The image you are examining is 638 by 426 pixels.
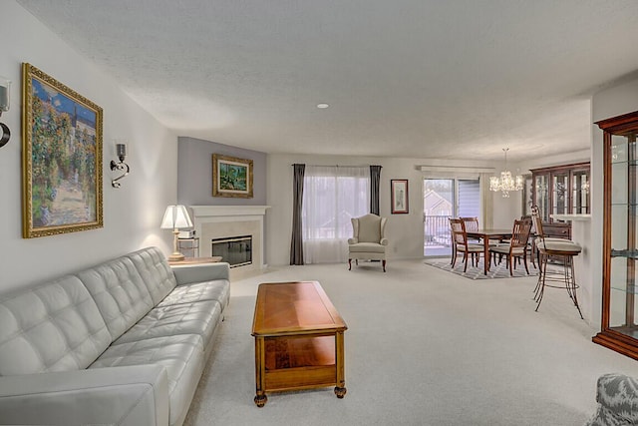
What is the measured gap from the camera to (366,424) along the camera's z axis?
188 centimetres

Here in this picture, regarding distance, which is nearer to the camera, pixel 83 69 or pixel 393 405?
pixel 393 405

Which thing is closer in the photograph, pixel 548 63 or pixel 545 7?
pixel 545 7

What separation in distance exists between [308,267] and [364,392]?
4.41 meters

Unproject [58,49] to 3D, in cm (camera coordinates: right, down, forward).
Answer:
(-166, -104, 216)

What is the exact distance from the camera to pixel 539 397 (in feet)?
6.99

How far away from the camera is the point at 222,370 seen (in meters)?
2.51

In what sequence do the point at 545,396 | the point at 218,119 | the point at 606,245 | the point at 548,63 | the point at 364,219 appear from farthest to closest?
the point at 364,219 > the point at 218,119 > the point at 606,245 > the point at 548,63 > the point at 545,396

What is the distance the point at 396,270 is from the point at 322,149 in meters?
2.63

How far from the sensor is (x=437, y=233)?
8734 millimetres

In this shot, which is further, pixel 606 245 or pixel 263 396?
pixel 606 245

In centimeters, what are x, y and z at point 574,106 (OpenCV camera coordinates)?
(275, -115, 365)

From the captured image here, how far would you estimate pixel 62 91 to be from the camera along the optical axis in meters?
2.14

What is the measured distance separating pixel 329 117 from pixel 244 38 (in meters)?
2.01

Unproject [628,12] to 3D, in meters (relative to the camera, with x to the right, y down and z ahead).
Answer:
(1.70, -1.10, 1.86)

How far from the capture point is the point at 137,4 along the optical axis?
1.77 meters

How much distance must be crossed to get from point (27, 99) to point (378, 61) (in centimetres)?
218

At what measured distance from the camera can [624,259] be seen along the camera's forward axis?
9.65ft

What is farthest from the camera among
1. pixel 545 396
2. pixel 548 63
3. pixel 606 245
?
pixel 606 245

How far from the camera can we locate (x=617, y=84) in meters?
2.98

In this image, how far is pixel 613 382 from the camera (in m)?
1.21

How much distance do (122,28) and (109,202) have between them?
1.45 meters

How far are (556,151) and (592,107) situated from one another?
3.83 m
